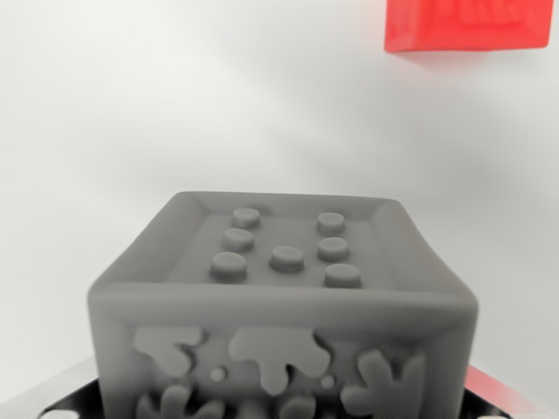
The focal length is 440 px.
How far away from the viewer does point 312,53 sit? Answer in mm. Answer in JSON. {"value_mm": 224}
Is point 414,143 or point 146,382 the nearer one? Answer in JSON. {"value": "point 146,382"}
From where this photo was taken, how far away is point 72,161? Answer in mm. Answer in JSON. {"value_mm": 241}
